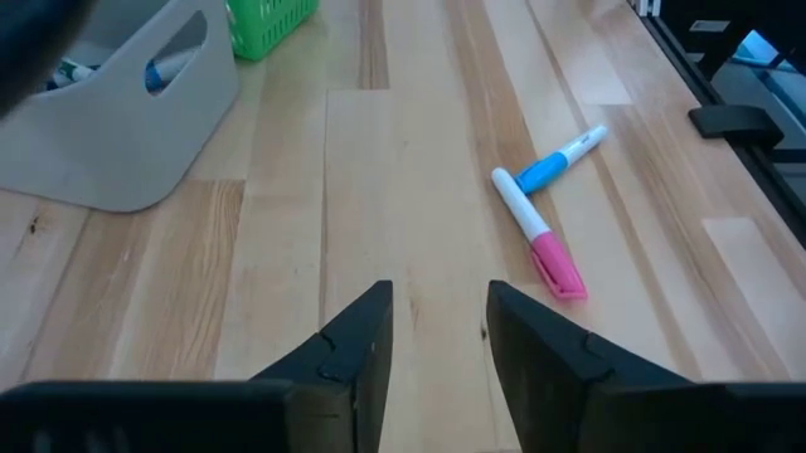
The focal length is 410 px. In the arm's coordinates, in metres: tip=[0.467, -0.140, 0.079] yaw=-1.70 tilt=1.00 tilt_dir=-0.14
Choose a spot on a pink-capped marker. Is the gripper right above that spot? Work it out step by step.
Pink-capped marker: pixel (552, 262)
Going straight down, the gripper lands at: (425, 391)
Error right in the picture: about 0.065 m
Error up in the picture: about 0.062 m
Picture right, in the arm's axes = (cos(yaw), sin(yaw)) = (cos(-1.70), sin(-1.70)) = (-0.129, -0.992)
Picture up, in the arm's axes = (-sin(yaw), cos(yaw)) = (0.992, -0.129)
Move = error right * picture right + error up * picture up = 0.065 * (-0.129, -0.992) + 0.062 * (0.992, -0.129) = (0.053, -0.072) m
New position = tip + move = (0.467, -0.140) + (0.053, -0.072) = (0.520, -0.212) m
Distance to move = sqrt(0.053^2 + (-0.072)^2) = 0.089 m
Lined up (within 0.02 m)? 0.089 >= 0.02, so no
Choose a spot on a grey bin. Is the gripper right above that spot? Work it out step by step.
Grey bin: pixel (102, 140)
Going straight down, the gripper lands at: (425, 391)
Error right in the picture: about -0.144 m
Error up in the picture: about 0.088 m
Picture right, in the arm's axes = (cos(yaw), sin(yaw)) = (cos(-1.70), sin(-1.70)) = (-0.129, -0.992)
Picture up, in the arm's axes = (-sin(yaw), cos(yaw)) = (0.992, -0.129)
Move = error right * picture right + error up * picture up = -0.144 * (-0.129, -0.992) + 0.088 * (0.992, -0.129) = (0.106, 0.131) m
New position = tip + move = (0.467, -0.140) + (0.106, 0.131) = (0.573, -0.009) m
Distance to move = sqrt(0.106^2 + 0.131^2) = 0.169 m
Lined up (within 0.02 m)? 0.169 >= 0.02, so no
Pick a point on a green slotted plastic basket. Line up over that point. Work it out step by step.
Green slotted plastic basket: pixel (265, 19)
Going straight down, the gripper lands at: (425, 391)
Error right in the picture: about -0.107 m
Error up in the picture: about 0.231 m
Picture right, in the arm's axes = (cos(yaw), sin(yaw)) = (cos(-1.70), sin(-1.70)) = (-0.129, -0.992)
Picture up, in the arm's axes = (-sin(yaw), cos(yaw)) = (0.992, -0.129)
Move = error right * picture right + error up * picture up = -0.107 * (-0.129, -0.992) + 0.231 * (0.992, -0.129) = (0.243, 0.076) m
New position = tip + move = (0.467, -0.140) + (0.243, 0.076) = (0.710, -0.064) m
Distance to move = sqrt(0.243^2 + 0.076^2) = 0.255 m
Already lined up (within 0.02 m)? 0.255 >= 0.02, so no
